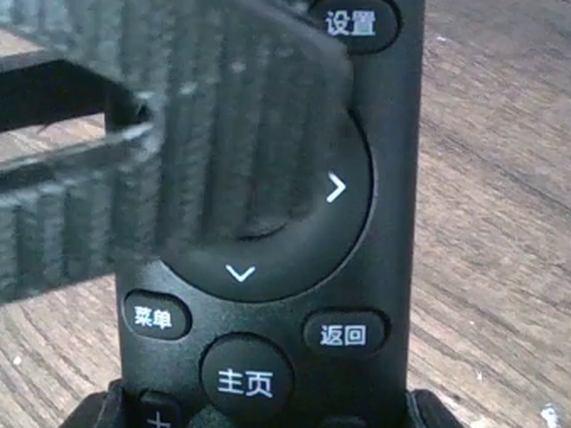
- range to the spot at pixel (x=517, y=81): 26.2 cm.
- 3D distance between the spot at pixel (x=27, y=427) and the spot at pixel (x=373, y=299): 26.1 cm.
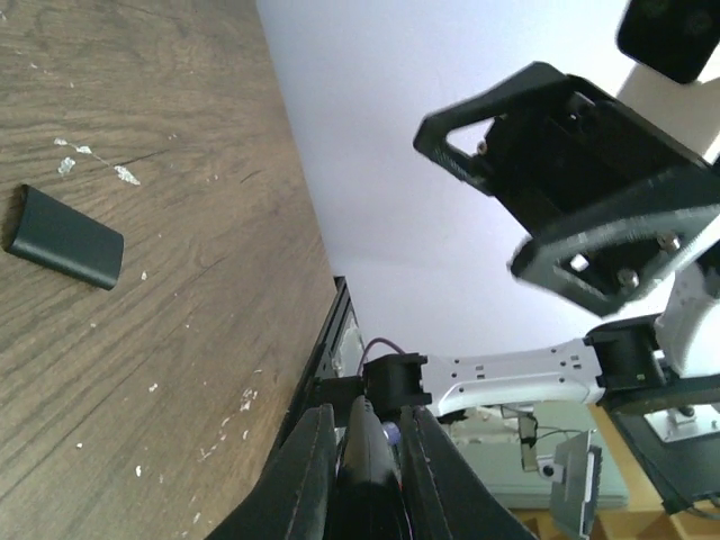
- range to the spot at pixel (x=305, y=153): 74.1 cm.
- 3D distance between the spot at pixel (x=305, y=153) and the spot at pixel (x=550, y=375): 50.8 cm.
